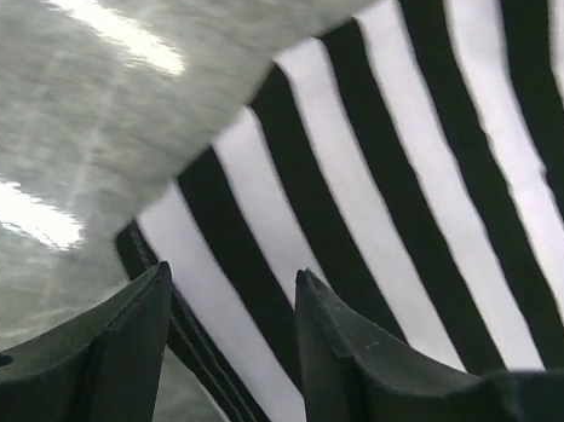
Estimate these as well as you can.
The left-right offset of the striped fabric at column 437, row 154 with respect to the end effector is 88 mm right.
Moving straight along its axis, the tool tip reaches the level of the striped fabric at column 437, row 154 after 78 mm.
